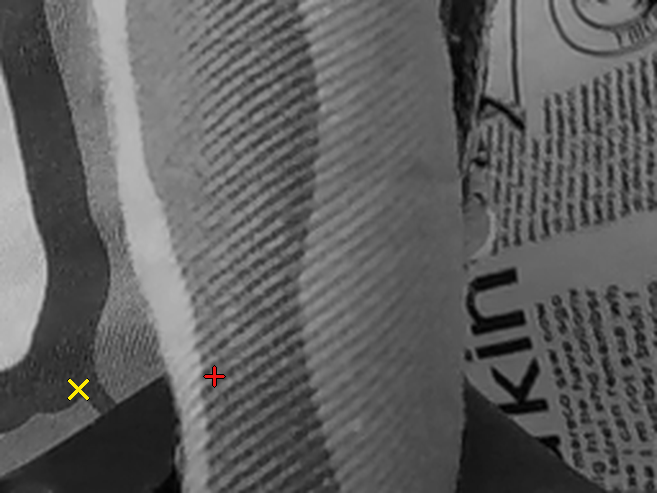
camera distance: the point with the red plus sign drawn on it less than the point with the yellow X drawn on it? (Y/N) Y.
